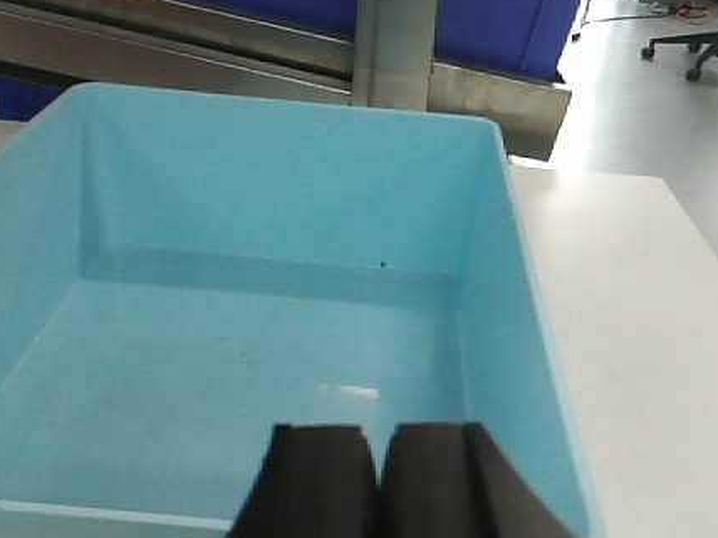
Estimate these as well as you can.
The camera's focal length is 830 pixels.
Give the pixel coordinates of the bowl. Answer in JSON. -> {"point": null}
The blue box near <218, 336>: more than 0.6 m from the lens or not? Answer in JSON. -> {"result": false}
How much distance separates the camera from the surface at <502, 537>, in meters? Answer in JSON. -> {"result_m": 0.085}
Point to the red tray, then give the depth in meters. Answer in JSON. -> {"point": null, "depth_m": null}
